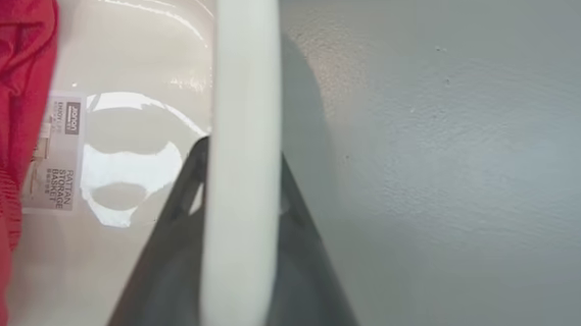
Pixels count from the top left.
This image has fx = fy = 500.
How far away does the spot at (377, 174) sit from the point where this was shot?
8.7in
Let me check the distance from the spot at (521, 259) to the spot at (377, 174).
2.6in
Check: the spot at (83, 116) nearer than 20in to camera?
yes
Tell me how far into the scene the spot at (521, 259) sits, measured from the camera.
8.4in
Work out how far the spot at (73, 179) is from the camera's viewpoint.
8.6in
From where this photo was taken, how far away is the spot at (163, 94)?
8.6in
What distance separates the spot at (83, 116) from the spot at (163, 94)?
1.6in
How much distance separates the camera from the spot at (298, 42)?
8.9in
